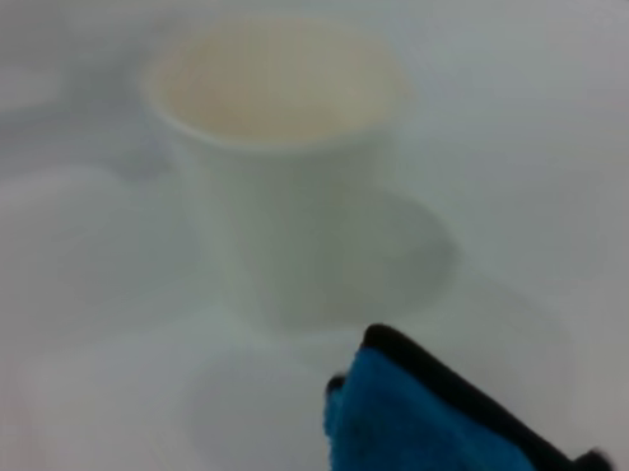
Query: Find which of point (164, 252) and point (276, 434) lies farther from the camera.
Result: point (164, 252)
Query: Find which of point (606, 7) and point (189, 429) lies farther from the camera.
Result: point (606, 7)
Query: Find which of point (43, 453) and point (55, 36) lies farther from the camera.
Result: point (55, 36)
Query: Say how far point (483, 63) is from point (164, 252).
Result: approx. 19.0 centimeters
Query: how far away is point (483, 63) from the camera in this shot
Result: approx. 37.8 centimeters
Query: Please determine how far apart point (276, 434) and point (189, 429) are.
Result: approx. 2.6 centimeters
